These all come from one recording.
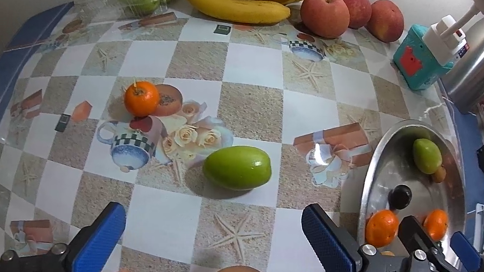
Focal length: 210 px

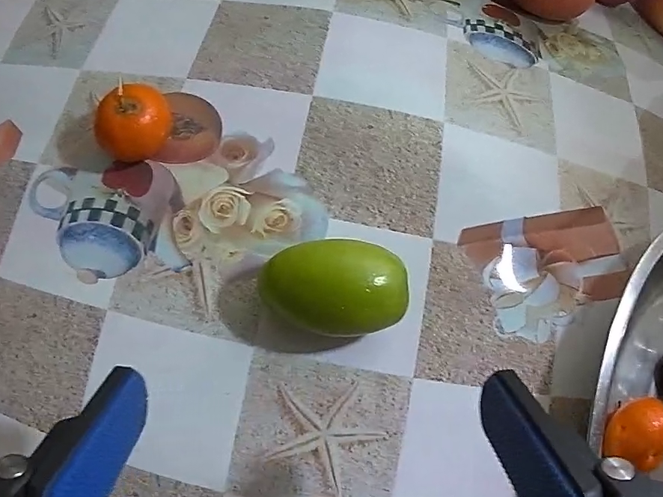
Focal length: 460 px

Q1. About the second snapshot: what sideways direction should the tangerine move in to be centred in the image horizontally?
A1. left

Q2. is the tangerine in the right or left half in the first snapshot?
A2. left

